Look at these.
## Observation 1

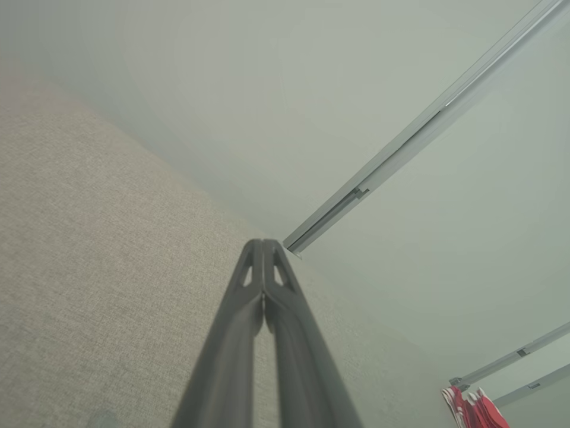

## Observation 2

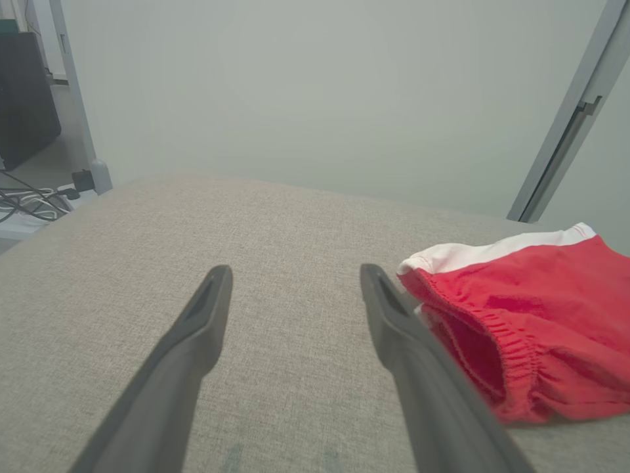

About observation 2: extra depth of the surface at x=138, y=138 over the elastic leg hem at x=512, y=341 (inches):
22.2
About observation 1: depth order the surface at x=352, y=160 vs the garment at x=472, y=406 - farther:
surface at x=352, y=160
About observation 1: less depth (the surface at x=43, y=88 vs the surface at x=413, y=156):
surface at x=43, y=88
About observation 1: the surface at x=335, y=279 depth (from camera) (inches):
35.4
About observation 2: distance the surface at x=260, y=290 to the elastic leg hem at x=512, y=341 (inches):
6.4
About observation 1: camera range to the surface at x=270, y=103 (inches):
24.8
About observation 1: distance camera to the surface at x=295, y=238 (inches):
31.9
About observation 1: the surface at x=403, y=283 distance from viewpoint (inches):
36.0
